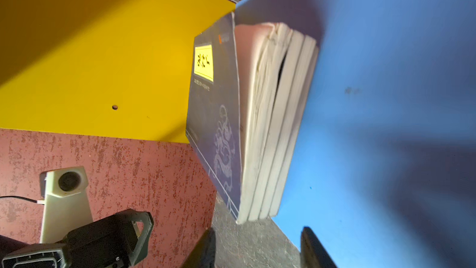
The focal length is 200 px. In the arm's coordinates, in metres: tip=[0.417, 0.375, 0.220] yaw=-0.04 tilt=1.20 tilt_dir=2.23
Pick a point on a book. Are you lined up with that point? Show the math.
Book: at (254, 63)
Going straight down, the gripper lands at: (332, 230)
Error right in the picture ≈ 0.005 m (measured in the arm's xy plane; from this camera angle, the point appears left of the landing spot)
Error up in the picture ≈ 0.087 m
Picture right, in the arm's axes = (cos(yaw), sin(yaw)) = (cos(-0.04), sin(-0.04)) = (0.999, -0.040)
Picture up, in the arm's axes = (-sin(yaw), cos(yaw)) = (0.040, 0.999)
Move = error right × picture right + error up × picture up = 0.005 × (0.999, -0.040) + 0.087 × (0.040, 0.999) = (0.008, 0.087) m
Goal = tip + move = (0.417, 0.375) + (0.008, 0.087) = (0.425, 0.462) m
Distance to move = √(0.008² + 0.087²) = 0.087 m
Lined up (within 0.02 m)? 0.087 ≥ 0.02, so no
